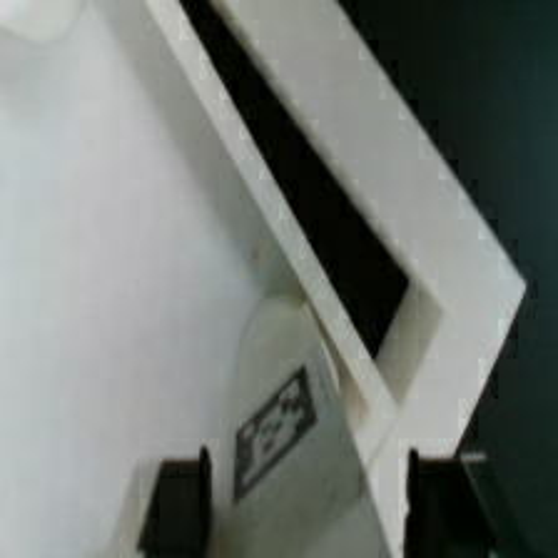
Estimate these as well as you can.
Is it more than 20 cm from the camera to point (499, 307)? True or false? false
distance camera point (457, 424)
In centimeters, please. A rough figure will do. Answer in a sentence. Its depth is about 12 cm.
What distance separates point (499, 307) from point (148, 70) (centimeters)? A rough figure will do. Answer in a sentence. They're about 11 cm apart.
